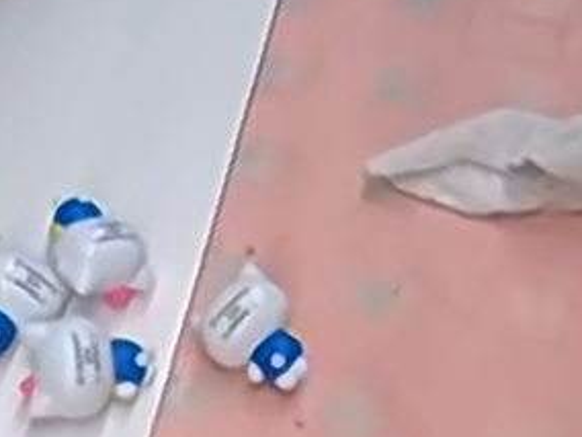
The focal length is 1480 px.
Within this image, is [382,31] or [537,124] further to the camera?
[382,31]

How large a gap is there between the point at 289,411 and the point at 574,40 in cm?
17.1

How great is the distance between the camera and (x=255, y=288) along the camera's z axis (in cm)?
41.1

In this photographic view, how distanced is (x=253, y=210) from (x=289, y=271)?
26 mm

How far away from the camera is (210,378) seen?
1.365 ft

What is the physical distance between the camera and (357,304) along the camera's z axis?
432 millimetres

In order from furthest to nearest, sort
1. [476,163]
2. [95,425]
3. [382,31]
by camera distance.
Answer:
1. [382,31]
2. [476,163]
3. [95,425]

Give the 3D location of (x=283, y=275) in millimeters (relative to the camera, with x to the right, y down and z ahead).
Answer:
(-2, 17, 442)

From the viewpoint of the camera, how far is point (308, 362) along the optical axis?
0.412 meters

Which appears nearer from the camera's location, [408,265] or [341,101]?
[408,265]

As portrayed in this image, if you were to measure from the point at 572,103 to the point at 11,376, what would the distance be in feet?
0.650

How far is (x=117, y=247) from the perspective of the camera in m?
0.414

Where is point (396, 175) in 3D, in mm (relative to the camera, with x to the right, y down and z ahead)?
(32, -13, 454)

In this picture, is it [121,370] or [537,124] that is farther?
[537,124]

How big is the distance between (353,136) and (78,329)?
0.124 m

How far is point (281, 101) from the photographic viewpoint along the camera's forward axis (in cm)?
48.8

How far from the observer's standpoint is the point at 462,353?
1.364 ft

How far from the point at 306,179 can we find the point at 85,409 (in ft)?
0.363

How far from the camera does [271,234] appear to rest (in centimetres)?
45.2

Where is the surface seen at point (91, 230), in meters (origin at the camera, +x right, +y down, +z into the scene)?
(-0.055, 0.003, 0.416)

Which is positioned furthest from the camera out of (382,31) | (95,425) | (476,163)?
(382,31)

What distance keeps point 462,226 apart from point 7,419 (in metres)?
0.144

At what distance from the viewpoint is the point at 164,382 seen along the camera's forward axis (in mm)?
409
